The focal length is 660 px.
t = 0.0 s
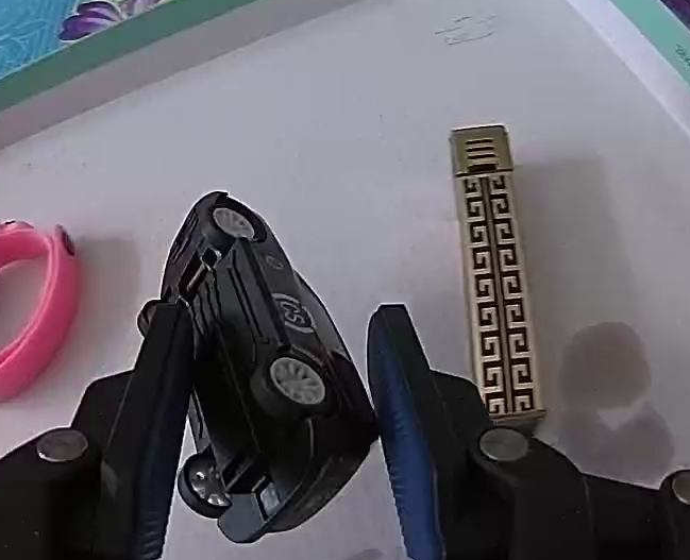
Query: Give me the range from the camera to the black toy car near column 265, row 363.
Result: 107 millimeters
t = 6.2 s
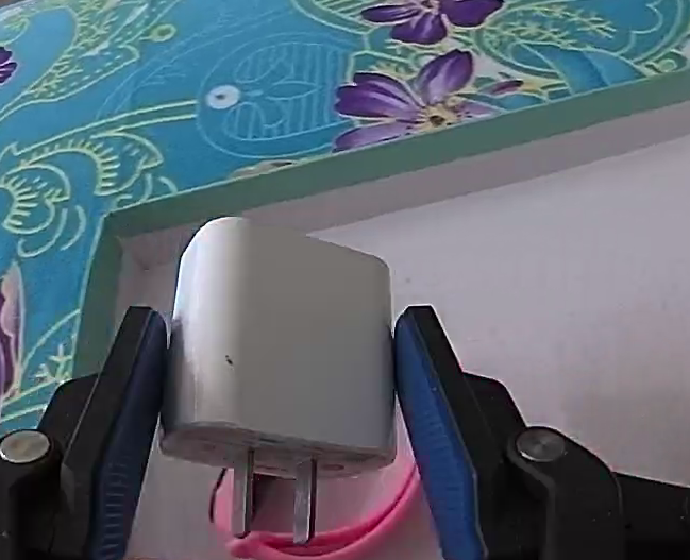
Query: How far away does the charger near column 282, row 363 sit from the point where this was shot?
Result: 109 millimeters
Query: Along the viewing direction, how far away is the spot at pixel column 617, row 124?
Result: 212 millimeters
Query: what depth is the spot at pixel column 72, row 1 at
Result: 341 millimeters
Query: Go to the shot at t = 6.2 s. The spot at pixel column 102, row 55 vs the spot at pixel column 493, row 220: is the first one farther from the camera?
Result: yes
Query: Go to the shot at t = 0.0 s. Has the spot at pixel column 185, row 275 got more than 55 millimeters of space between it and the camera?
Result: yes
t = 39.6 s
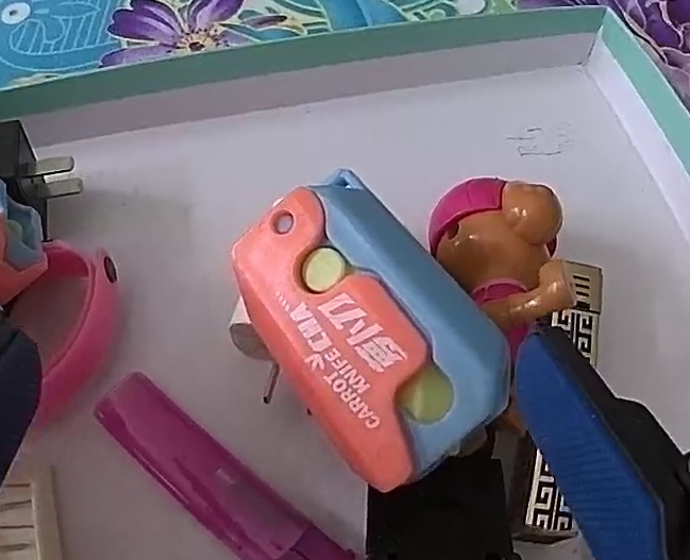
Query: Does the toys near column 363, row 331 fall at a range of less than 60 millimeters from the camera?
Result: no
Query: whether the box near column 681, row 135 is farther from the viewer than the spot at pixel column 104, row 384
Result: yes
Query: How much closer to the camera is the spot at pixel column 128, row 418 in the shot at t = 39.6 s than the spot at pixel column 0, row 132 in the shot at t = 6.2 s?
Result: 114 millimeters
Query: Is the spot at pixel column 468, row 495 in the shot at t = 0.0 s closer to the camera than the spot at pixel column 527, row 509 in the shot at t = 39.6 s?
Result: yes
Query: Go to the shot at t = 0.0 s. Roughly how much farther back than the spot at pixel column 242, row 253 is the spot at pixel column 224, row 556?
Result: 32 millimeters
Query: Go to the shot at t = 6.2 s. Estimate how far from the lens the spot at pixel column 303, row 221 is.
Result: 223 millimeters
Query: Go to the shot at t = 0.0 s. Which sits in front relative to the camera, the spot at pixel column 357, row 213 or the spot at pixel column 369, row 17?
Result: the spot at pixel column 357, row 213
